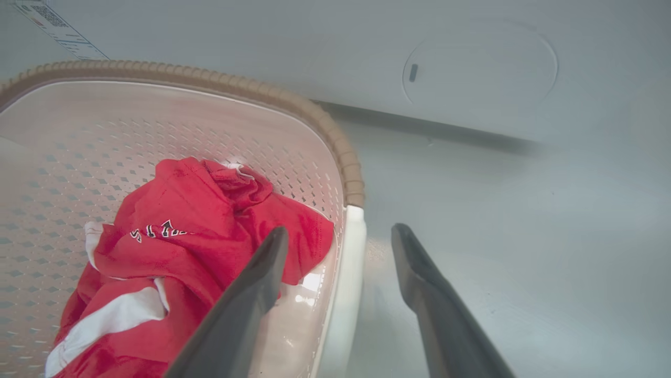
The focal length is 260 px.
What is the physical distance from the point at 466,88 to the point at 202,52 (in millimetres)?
240

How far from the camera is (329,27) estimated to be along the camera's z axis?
0.19m

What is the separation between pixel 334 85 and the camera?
0.811ft

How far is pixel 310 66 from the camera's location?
229 millimetres

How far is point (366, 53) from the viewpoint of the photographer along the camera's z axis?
203mm

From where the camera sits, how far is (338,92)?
0.26 metres

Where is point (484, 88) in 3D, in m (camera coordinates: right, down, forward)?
(0.123, -0.100, 0.211)

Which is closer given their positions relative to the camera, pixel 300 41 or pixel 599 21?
pixel 599 21

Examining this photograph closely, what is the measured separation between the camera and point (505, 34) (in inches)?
6.43

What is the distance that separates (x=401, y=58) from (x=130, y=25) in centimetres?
24.0

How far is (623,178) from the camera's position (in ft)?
0.65

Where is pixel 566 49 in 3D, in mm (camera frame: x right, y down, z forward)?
(152, -105, 162)

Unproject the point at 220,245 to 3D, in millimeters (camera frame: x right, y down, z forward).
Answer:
(-79, 25, 177)

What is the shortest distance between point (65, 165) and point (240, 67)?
0.538 feet

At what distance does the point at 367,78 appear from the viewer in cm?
22.9

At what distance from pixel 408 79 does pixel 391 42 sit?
3.9 cm

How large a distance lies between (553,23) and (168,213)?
0.28 m

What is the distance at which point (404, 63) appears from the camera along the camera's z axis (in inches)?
8.05

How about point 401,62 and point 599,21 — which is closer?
point 599,21

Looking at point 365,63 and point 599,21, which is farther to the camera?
point 365,63

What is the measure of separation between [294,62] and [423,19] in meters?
0.11
